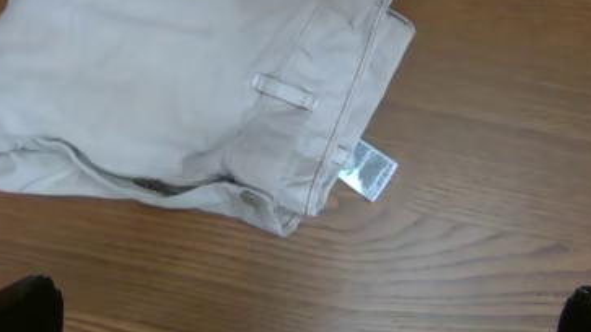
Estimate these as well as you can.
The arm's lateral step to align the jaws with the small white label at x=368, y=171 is 0.04 metres to the right.
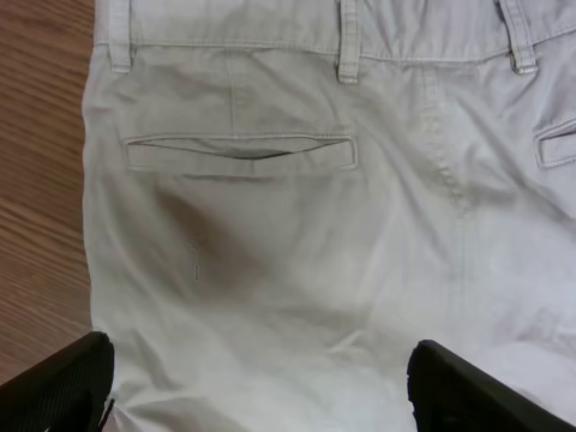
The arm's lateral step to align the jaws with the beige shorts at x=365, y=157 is 0.07 metres to the right.
